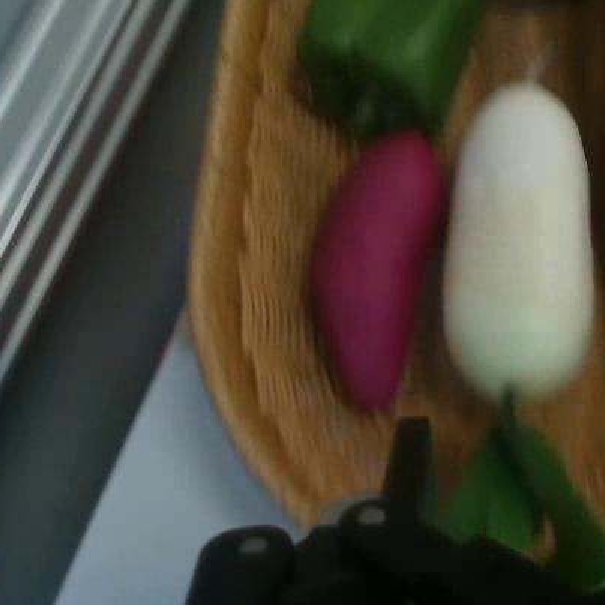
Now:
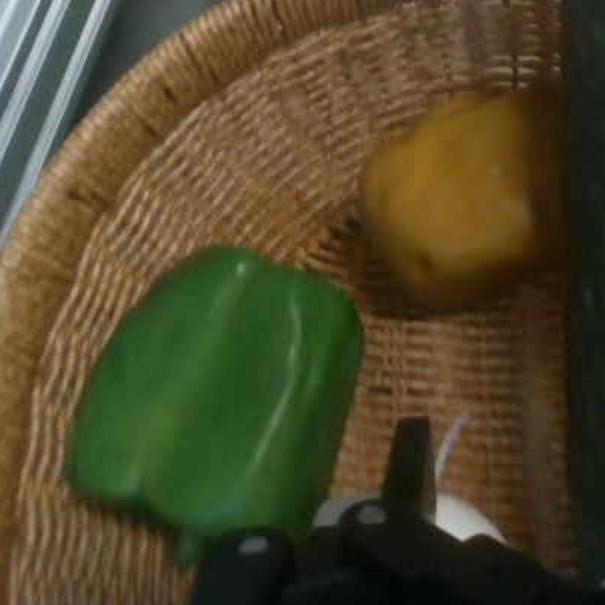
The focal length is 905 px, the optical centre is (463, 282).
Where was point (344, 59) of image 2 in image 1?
out of view
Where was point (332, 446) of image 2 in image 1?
[463, 52]
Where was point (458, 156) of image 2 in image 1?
out of view
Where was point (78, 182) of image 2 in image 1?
out of view
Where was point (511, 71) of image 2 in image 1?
out of view
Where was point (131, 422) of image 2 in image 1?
[345, 6]
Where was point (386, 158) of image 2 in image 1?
out of view
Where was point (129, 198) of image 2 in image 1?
out of view
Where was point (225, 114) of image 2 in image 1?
out of view
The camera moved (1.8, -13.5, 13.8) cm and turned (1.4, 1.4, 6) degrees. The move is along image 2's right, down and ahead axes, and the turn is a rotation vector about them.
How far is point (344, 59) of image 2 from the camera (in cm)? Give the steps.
Match in image 1: out of view, so can't triangulate
Depth by eye ~ 29.7 cm
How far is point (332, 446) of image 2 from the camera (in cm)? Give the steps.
Match in image 1: (463, 52)
Lens distortion: small
With the camera's turn undone = (463, 52) rotated by (-1.4, -1.4, -6) degrees = (418, 78)
Parallax in y = 78 - 446 = -368 px
Pixels from centre = 78 - 282 = -204 px
Depth = (focal length * move down - pixels from centre * move ahead) / parallax = (905 * (-13.5) - (-204) * 13.8) / (-368) = (-12217.5 - (-2815.2)) / (-368) = -9402.3 / (-368) = 25.5 cm
